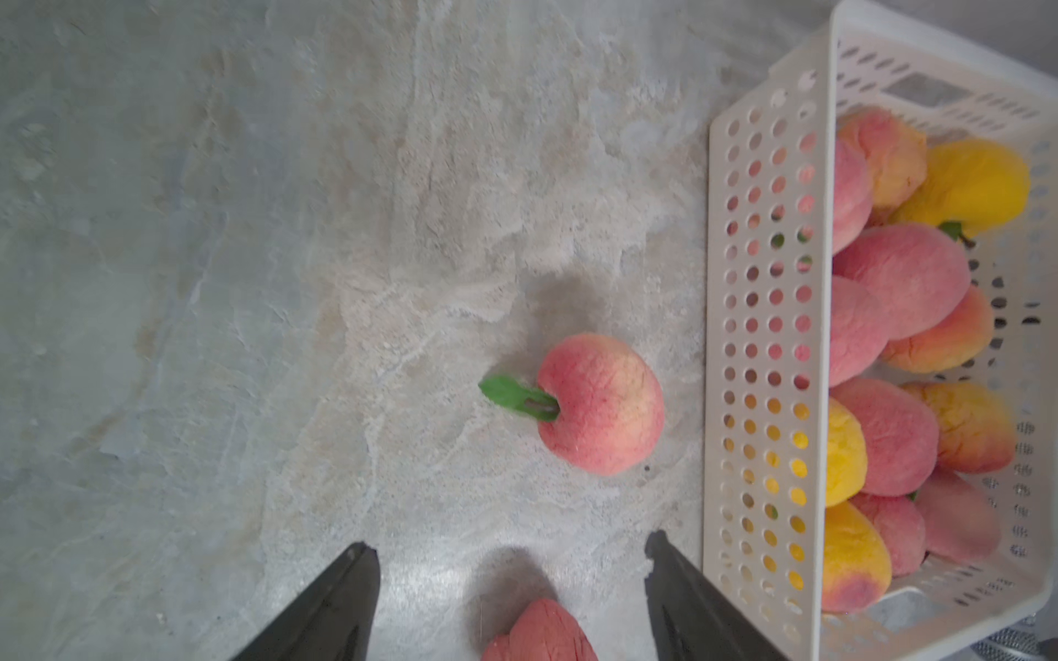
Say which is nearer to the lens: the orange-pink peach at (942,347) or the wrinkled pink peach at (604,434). The wrinkled pink peach
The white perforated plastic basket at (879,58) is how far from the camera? Approx. 0.205 m
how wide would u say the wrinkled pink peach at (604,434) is Approx. 0.051 m
